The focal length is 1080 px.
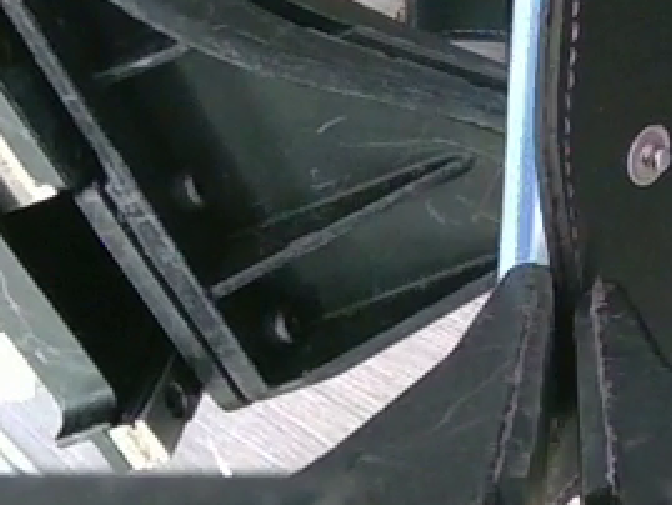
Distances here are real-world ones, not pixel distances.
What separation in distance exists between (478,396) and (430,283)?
0.316 feet

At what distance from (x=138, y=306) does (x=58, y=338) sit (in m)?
0.016

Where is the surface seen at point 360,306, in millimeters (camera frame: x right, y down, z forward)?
(5, 9, 198)

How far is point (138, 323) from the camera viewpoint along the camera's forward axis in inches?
7.50

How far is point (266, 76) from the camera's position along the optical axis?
0.178 m

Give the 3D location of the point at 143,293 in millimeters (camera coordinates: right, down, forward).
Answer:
(-30, 6, 186)

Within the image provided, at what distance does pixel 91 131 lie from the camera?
0.562ft

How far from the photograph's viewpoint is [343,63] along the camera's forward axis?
0.171 meters

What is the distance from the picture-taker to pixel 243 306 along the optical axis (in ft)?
0.616

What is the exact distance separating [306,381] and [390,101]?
52mm

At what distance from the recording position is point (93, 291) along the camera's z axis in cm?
18.5

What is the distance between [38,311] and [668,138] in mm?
98

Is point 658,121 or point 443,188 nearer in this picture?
point 658,121

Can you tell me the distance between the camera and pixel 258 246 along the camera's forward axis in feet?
0.610

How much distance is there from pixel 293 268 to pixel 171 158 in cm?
2.8

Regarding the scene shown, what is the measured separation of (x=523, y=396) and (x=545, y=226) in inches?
1.61

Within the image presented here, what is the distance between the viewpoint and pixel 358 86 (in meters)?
0.171

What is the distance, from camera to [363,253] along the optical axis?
0.192m

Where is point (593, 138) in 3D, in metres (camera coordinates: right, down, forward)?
(0.033, -0.015, 0.137)
